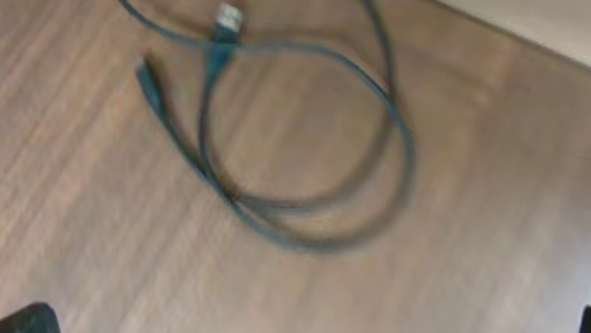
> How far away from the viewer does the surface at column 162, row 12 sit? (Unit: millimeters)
Approximately 339 mm
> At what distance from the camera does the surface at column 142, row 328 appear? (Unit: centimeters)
Approximately 30.8 cm
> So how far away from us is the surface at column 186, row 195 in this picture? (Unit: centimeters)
Approximately 32.0 cm
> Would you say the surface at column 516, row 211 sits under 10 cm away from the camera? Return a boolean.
False
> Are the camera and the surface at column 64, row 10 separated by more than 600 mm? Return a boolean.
False
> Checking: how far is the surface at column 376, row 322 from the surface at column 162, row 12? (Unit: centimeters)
Approximately 22.4 cm
